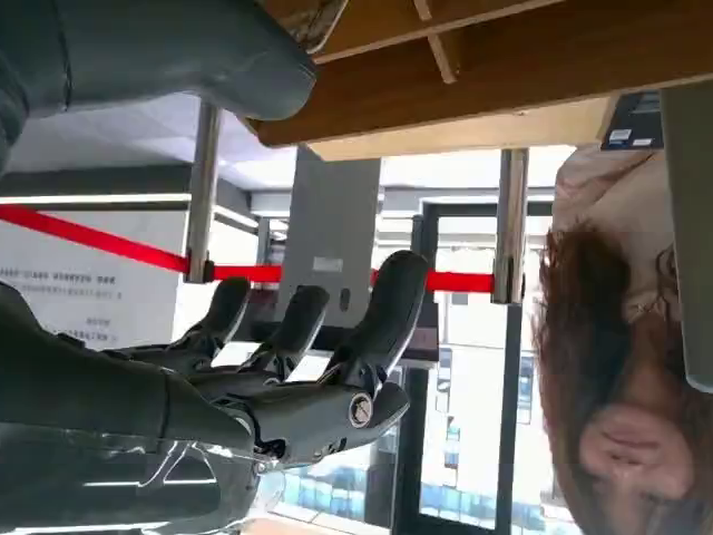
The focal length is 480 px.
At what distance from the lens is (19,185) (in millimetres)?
3567

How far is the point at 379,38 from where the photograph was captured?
17.0 cm

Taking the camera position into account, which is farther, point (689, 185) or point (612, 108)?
point (612, 108)

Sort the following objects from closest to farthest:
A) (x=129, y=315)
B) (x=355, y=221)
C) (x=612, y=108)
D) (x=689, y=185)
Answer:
1. (x=689, y=185)
2. (x=612, y=108)
3. (x=355, y=221)
4. (x=129, y=315)

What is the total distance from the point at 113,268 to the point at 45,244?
638mm

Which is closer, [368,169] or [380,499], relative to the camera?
[368,169]

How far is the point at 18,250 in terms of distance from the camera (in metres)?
3.36

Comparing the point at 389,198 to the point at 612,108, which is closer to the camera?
the point at 612,108

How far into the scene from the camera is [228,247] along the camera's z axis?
351.2cm

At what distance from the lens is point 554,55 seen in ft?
0.61

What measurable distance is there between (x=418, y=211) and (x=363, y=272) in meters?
2.40

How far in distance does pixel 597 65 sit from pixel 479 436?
3.31m

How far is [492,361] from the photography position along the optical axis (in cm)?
327.4

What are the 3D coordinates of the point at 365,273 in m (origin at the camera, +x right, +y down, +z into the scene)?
(0.018, 0.013, 1.051)

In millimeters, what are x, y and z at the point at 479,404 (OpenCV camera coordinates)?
(801, 900, 3236)

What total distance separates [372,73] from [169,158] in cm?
322.4

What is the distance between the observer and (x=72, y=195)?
11.319ft

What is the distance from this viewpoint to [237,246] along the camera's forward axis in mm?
3566

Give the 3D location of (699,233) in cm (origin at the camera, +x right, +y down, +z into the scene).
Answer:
(15.1, -1.5, 22.5)

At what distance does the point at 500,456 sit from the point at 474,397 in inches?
15.30

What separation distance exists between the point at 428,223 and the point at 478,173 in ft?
1.95

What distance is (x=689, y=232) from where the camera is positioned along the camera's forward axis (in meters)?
0.23

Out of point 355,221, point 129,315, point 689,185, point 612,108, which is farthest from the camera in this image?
point 129,315
